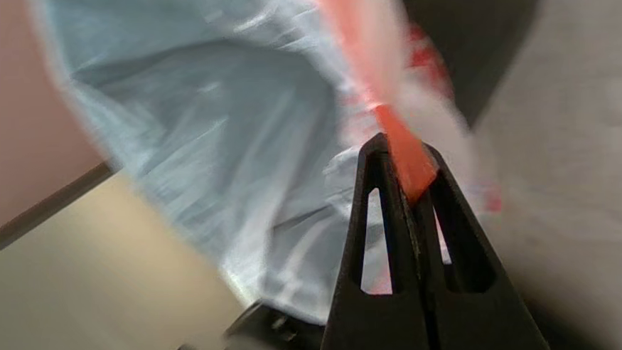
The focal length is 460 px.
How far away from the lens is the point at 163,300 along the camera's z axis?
103.0cm

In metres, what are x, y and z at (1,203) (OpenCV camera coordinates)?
(-0.438, 0.041, 0.705)

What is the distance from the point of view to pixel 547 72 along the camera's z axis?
37.4cm

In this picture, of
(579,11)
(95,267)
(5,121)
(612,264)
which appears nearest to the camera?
(579,11)

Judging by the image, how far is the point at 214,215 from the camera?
0.349 metres

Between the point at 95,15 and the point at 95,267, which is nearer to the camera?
the point at 95,15

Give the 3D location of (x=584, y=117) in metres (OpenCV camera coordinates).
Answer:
(0.243, -0.051, 0.376)

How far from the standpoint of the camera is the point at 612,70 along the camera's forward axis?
339 mm

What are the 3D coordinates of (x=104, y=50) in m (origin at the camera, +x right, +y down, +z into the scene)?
(-0.125, -0.076, 0.295)

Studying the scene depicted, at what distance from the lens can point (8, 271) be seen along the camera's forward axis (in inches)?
31.21

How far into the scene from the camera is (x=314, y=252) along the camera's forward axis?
0.307 metres

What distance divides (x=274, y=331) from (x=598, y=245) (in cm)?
35.8

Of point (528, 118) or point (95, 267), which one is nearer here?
point (528, 118)

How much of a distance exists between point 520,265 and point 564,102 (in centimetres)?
23.6

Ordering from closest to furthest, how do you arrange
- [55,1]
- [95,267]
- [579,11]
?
[55,1], [579,11], [95,267]

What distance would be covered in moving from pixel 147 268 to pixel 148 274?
0.014m

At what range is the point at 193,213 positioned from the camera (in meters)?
0.353

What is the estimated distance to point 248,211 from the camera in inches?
13.52

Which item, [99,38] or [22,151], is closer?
[99,38]

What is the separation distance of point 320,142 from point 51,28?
18.6 centimetres

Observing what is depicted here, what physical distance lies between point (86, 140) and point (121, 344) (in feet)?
1.447

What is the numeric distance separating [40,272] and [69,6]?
703 millimetres

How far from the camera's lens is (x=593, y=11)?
0.323 m
